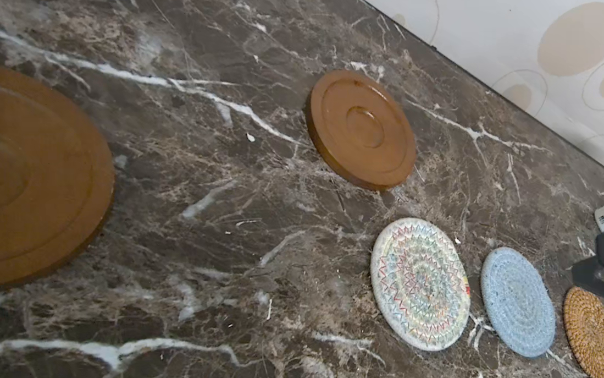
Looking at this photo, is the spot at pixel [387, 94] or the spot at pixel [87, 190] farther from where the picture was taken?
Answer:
the spot at pixel [387, 94]
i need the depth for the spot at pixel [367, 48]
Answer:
approx. 40.0 cm
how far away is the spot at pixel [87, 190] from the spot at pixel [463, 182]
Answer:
approx. 32.0 cm
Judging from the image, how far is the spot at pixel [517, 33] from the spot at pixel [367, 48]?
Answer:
approx. 23.3 cm
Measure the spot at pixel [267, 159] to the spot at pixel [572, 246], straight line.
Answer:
approx. 41.2 cm
